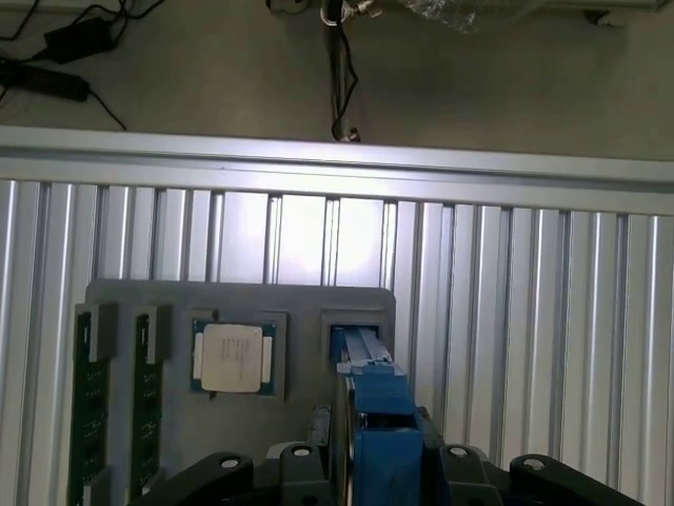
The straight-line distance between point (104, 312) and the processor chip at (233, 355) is 85mm.
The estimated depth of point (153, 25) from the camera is 1145mm.
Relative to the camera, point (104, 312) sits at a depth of 256mm.
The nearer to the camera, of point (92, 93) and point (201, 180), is point (201, 180).
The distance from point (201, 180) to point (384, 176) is 125mm.
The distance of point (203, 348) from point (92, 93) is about 1174mm.
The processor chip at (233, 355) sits 257mm from the camera.
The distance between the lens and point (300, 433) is 270mm.
